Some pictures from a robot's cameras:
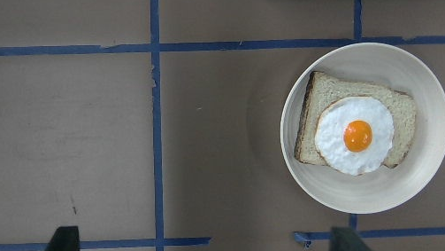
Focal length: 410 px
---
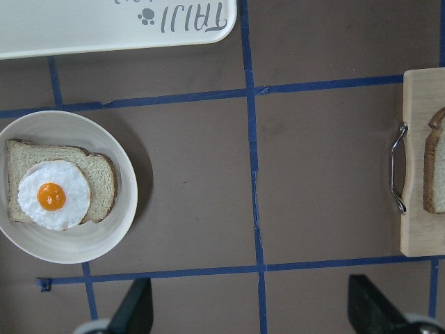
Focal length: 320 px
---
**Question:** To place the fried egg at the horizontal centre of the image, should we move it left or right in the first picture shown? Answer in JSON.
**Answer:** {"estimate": "left"}

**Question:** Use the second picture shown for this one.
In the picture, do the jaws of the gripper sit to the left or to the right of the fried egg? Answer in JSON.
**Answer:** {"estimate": "right"}

